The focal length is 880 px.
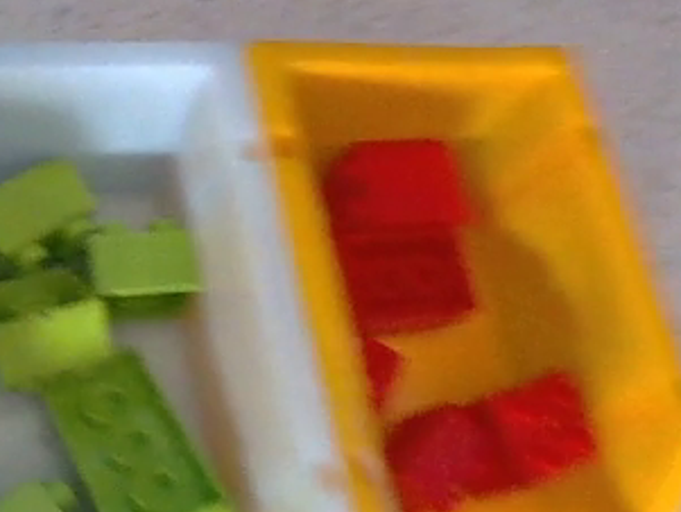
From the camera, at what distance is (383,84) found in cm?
27.4

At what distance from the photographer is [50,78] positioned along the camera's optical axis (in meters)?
0.229

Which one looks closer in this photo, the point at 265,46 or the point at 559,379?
the point at 265,46

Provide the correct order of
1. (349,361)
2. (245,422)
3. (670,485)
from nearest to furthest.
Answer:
(349,361), (245,422), (670,485)

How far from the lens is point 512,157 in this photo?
324 millimetres

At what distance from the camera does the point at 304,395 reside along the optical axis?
221mm

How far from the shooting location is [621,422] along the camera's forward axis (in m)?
0.287

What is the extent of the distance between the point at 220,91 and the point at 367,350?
100 mm

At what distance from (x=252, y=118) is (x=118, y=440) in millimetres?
100

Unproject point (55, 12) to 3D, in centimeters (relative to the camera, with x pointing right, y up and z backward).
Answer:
(-10.5, 8.9, -32.2)

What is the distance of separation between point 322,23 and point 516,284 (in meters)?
0.136

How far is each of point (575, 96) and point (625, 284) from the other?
0.066m

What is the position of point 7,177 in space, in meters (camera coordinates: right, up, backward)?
(-0.103, 0.024, -0.272)

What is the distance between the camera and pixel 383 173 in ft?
1.015

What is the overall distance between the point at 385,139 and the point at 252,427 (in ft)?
0.397

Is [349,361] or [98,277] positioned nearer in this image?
[349,361]

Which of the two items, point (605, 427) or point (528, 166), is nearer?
point (605, 427)

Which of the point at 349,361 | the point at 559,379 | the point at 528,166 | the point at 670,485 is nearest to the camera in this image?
the point at 349,361

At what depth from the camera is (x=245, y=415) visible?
9.74 inches

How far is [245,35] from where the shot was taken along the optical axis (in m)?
0.351

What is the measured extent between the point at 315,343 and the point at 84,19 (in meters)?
0.172

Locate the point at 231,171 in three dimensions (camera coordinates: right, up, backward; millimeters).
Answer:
(-30, 23, -240)

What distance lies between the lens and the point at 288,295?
0.752 ft
